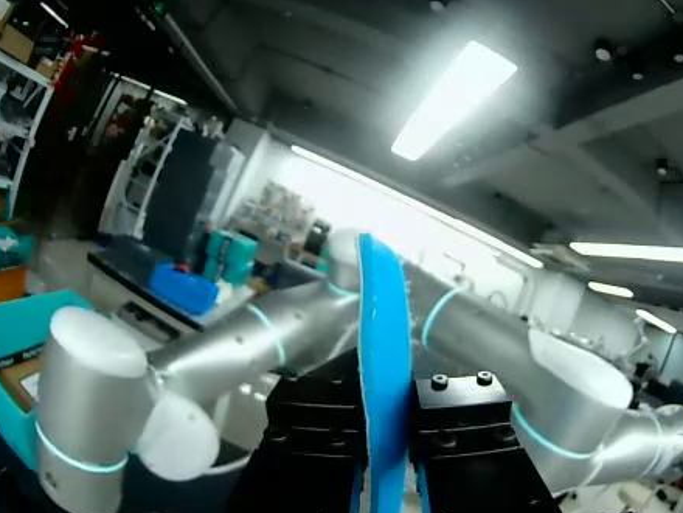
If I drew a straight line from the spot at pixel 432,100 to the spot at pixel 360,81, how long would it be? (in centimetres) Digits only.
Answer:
181.2
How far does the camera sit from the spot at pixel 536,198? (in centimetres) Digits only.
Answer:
406.8
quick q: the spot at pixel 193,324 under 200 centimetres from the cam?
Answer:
yes
